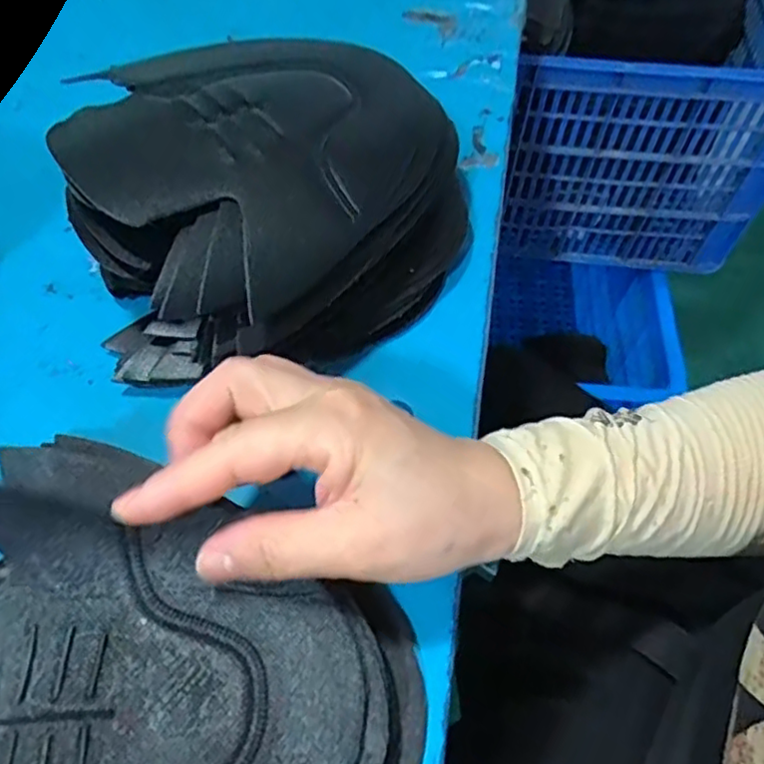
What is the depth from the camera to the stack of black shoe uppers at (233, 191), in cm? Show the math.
Edge pixels: (66, 210), (467, 210)
Physical span across the line of sight ≈ 21.6 cm
Span in the image = 467 − 66 = 401 px
Focal length ≈ 650 px
Depth = focal length × physical span ÷ span in the image = 650 × 21.6 ÷ 401 = 35.0 cm
